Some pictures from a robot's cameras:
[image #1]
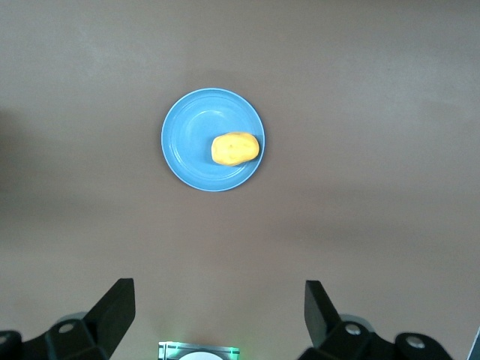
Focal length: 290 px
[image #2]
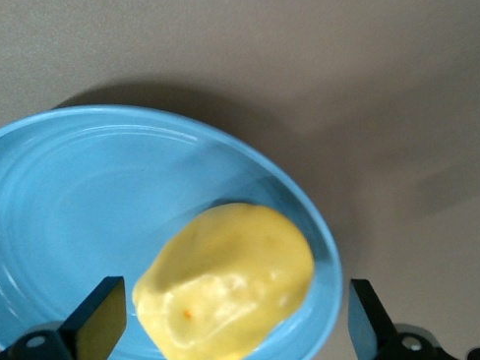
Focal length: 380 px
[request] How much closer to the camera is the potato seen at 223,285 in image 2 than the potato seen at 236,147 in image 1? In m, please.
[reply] 0.381 metres.
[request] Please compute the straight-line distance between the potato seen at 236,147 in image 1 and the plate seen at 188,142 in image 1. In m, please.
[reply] Approximately 0.106 metres.
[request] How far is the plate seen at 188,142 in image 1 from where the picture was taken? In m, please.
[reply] Approximately 0.581 metres.
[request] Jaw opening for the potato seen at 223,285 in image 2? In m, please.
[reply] Approximately 0.084 metres.
